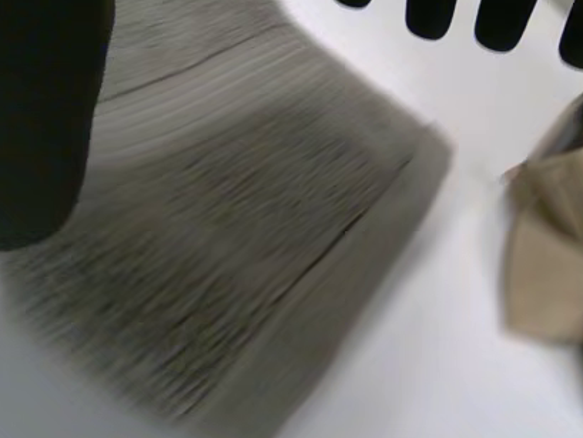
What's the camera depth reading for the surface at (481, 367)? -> 21.3cm
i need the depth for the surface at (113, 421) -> 14.5cm
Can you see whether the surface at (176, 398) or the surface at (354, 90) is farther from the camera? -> the surface at (354, 90)
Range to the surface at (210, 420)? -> 15.7cm
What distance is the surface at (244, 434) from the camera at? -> 15.8cm
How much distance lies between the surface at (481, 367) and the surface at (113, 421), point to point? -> 13.6cm
